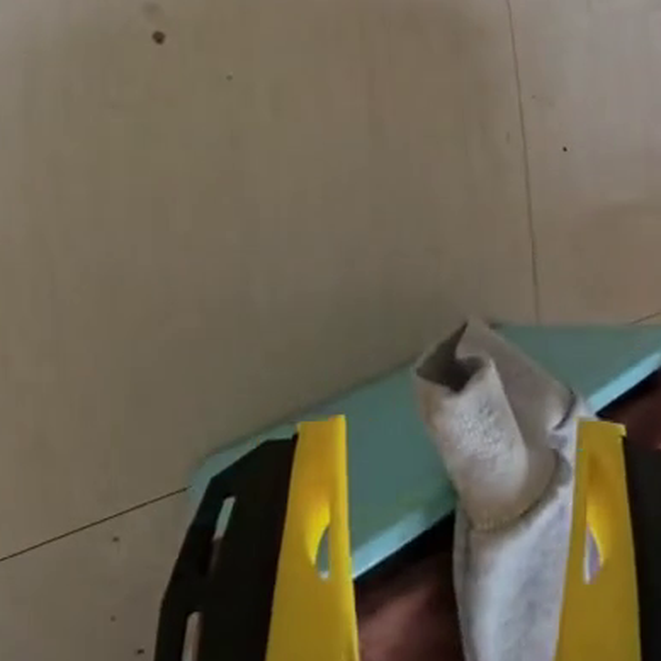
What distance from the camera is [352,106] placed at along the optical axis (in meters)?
0.42

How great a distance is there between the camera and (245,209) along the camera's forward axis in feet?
1.27

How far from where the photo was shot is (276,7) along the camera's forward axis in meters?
0.38

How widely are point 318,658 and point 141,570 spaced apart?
35.7cm

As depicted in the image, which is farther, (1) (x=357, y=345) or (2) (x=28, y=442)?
(1) (x=357, y=345)

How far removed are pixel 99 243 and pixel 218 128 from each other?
126mm

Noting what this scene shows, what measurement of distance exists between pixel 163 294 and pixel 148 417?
0.09m

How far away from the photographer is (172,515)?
14.38 inches

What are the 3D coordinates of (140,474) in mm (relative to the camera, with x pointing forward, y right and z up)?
(355, -153, -105)

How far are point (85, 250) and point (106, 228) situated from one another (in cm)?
2.1

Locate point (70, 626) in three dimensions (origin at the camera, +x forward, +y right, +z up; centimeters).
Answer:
(32.0, -22.9, -22.3)

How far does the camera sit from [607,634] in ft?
0.18

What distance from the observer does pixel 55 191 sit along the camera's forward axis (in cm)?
32.2

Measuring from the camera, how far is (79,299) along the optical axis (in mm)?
334

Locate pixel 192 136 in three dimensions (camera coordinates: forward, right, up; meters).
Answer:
(0.364, -0.112, 0.151)

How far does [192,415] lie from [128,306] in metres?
0.10

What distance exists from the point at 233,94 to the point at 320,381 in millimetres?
254

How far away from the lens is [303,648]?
0.06 metres

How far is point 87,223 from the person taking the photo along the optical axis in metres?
0.33

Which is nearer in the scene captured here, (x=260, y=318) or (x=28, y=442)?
(x=28, y=442)
